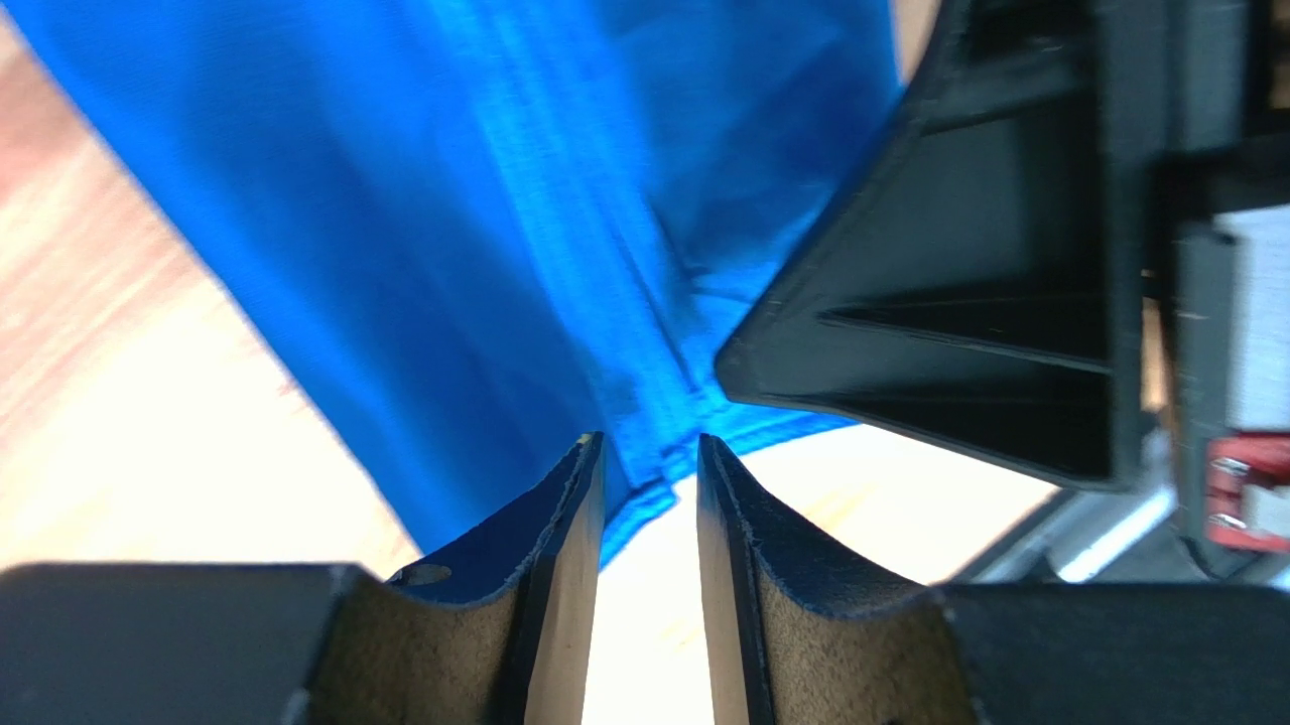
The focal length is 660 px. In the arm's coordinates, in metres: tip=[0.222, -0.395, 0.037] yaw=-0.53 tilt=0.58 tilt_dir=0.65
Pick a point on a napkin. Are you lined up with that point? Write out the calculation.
Napkin: pixel (500, 227)
Going straight down, the gripper lands at: (633, 419)
Error right in the picture ≈ -0.029 m
Error up in the picture ≈ 0.048 m
Picture right, in the arm's axes = (cos(yaw), sin(yaw)) = (cos(-0.53), sin(-0.53)) = (0.863, -0.506)
Picture up, in the arm's axes = (-sin(yaw), cos(yaw)) = (0.506, 0.863)
Move = error right × picture right + error up × picture up = -0.029 × (0.863, -0.506) + 0.048 × (0.506, 0.863) = (-0.001, 0.056) m
Goal = tip + move = (0.222, -0.395) + (-0.001, 0.056) = (0.221, -0.339) m
Length of the move = √((-0.001)² + 0.056²) = 0.056 m
Lined up (within 0.02 m)? 0.056 ≥ 0.02, so no
